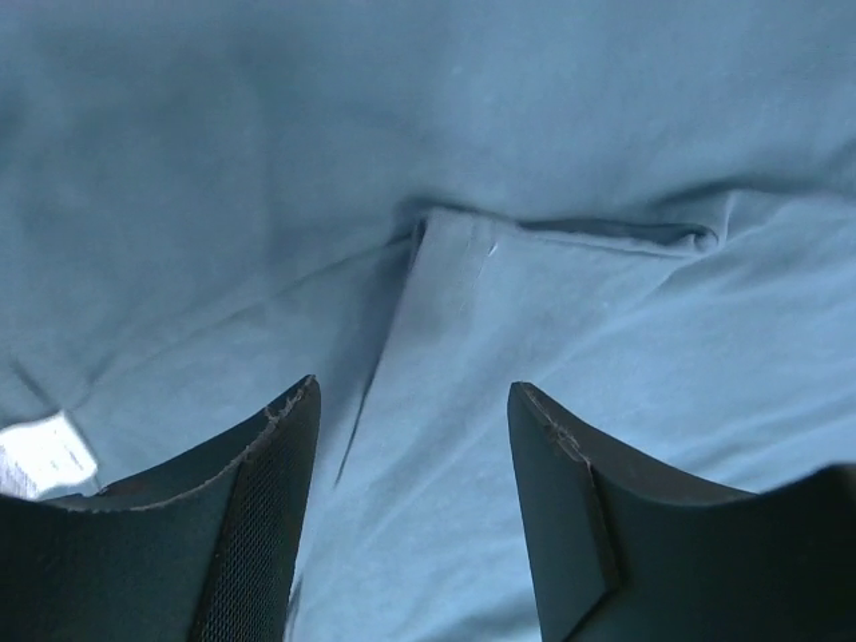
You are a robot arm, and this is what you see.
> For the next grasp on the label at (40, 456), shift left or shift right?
left
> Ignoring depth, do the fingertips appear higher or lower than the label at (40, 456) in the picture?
higher
